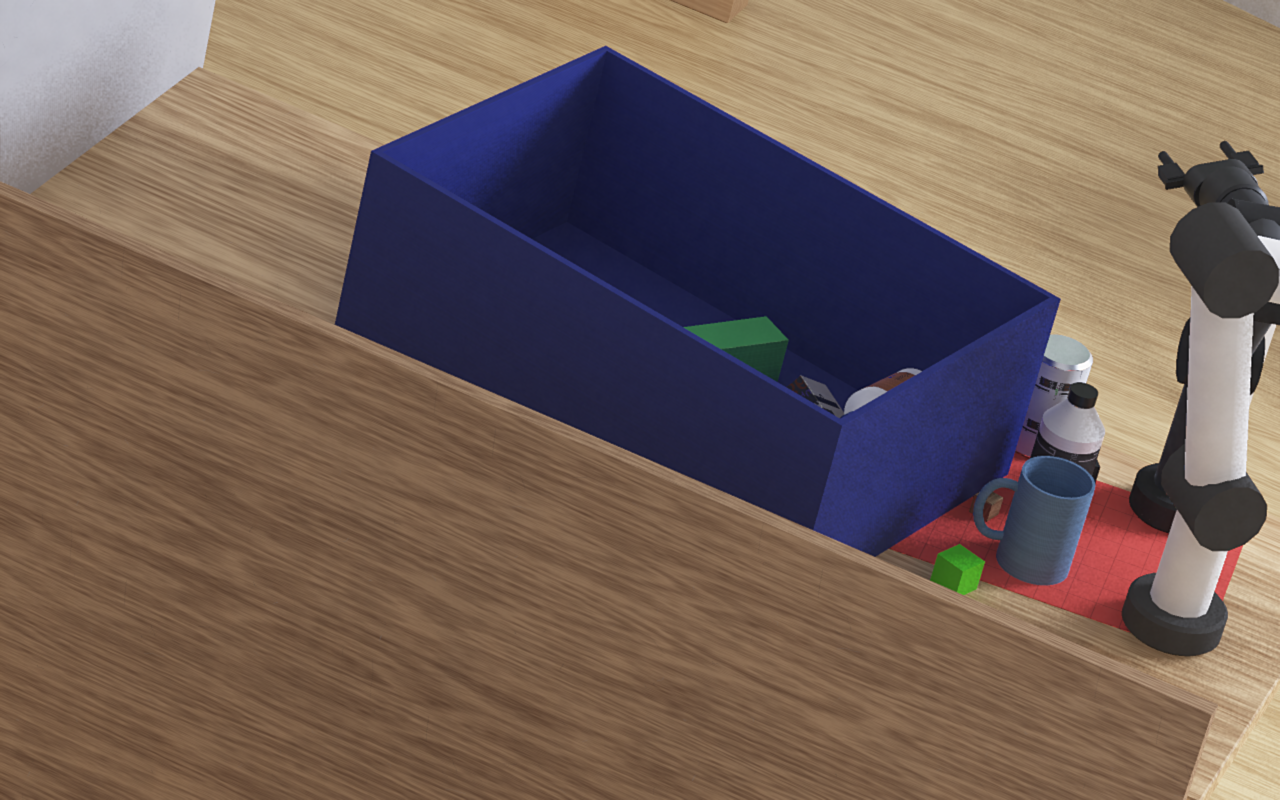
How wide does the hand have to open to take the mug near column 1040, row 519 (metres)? Approximately 0.11 m.
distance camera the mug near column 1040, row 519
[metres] Roughly 4.93 m.
